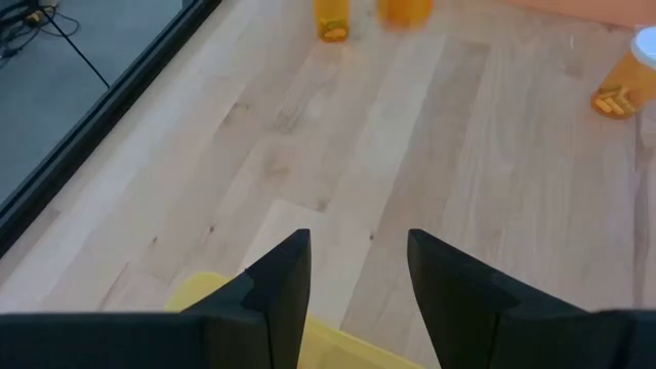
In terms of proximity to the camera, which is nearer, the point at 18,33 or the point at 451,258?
the point at 451,258

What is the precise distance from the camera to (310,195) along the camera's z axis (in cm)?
29.5

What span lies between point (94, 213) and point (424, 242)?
0.325m

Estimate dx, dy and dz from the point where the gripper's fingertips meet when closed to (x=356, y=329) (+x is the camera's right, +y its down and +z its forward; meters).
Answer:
(0.008, 0.084, 0.131)

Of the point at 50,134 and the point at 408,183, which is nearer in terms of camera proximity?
the point at 408,183

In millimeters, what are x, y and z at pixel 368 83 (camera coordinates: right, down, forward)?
(40, -110, 351)

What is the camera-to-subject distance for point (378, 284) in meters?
0.254

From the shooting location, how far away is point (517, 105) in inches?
12.64

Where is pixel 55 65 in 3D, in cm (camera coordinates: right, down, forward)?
(-142.7, -63.5, 170.5)

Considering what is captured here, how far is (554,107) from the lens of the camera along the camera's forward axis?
0.317 metres

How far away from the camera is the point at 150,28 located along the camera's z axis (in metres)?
1.772

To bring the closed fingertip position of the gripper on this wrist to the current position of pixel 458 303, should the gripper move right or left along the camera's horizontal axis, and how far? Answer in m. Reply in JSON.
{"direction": "right", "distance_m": 0.018}

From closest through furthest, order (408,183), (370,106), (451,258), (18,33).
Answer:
(451,258), (408,183), (370,106), (18,33)

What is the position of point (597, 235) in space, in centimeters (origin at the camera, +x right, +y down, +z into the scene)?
(20.8, 3.7, 25.7)

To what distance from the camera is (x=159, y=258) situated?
0.917 ft

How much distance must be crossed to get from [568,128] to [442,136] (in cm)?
11.5

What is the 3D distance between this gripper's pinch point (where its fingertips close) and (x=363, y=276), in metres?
0.157

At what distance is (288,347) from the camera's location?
3.01 inches

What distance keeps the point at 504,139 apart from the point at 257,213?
23.4 centimetres

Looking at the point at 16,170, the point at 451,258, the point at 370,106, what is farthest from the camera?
the point at 16,170

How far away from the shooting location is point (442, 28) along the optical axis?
0.380m

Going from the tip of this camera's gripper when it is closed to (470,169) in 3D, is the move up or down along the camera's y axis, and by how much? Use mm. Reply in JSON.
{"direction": "up", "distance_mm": 35}

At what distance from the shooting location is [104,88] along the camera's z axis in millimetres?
1586

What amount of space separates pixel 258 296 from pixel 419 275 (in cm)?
5.0

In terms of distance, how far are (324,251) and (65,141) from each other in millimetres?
284

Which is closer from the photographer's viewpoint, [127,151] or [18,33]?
[127,151]

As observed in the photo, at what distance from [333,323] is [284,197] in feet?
0.373
